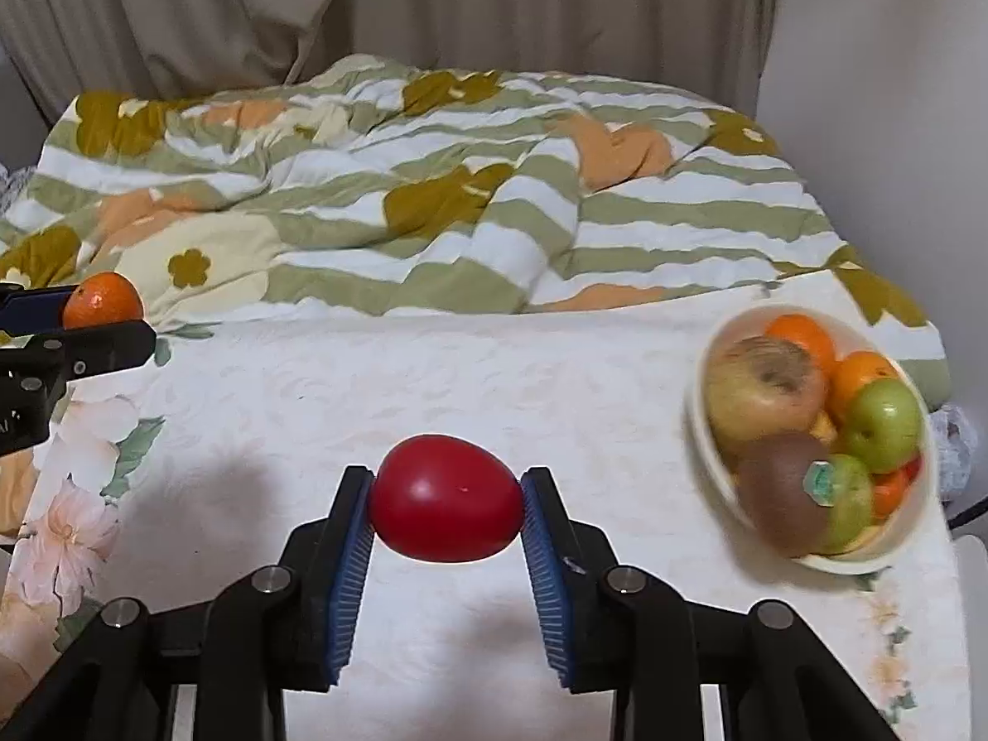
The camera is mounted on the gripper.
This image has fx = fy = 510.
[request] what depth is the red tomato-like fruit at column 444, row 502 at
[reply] 10.4 cm.
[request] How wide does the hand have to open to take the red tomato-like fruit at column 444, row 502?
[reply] 3.4 cm.
